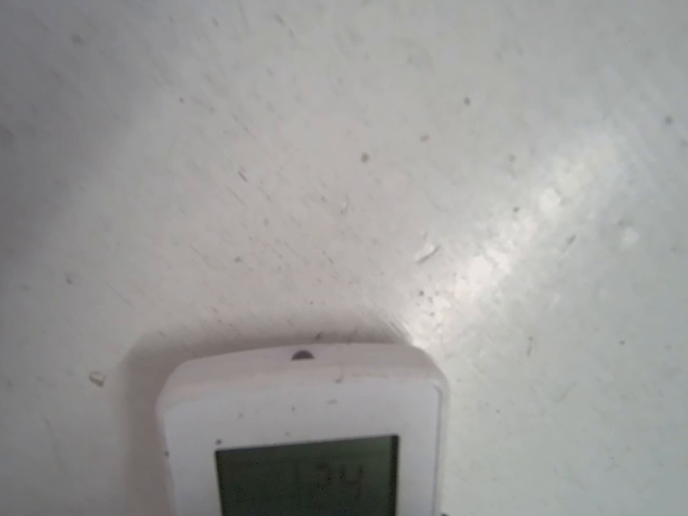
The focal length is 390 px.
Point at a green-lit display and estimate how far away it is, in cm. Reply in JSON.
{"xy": [308, 497], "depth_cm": 7.2}
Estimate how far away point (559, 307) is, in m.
0.086
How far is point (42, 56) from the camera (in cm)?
6.9
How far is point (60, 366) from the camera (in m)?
0.084
